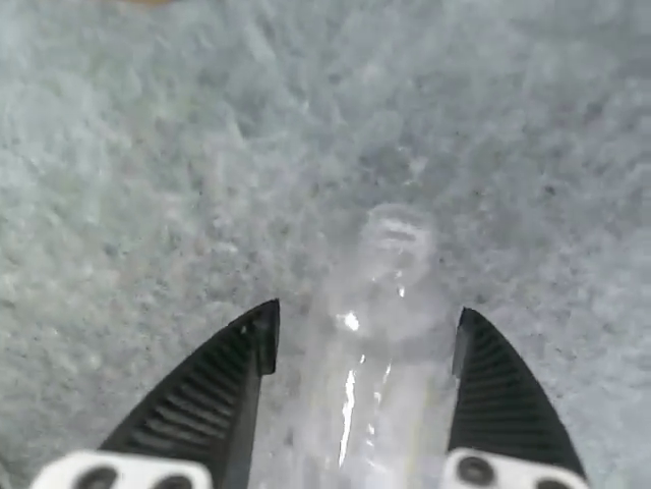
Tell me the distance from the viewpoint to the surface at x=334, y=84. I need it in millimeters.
approx. 126 millimeters

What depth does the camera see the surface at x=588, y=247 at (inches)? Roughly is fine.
approx. 6 inches

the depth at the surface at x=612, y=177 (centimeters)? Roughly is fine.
approx. 13 centimeters

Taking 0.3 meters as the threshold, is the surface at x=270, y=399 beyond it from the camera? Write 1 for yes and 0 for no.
0

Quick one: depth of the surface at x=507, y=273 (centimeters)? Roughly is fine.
approx. 15 centimeters

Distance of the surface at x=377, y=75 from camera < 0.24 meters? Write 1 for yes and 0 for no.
1

